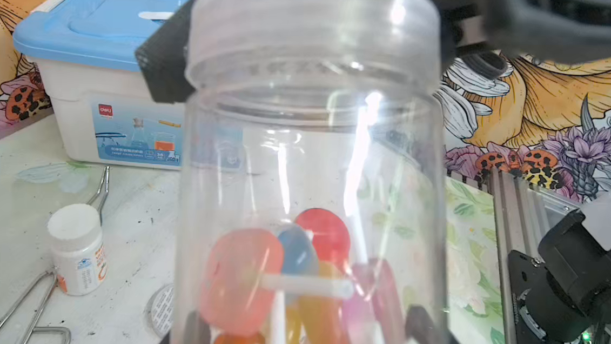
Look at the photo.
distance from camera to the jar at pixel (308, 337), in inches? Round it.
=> 2
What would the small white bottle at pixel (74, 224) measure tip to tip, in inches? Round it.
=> 4
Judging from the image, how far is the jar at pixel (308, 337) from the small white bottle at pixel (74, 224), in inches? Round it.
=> 14
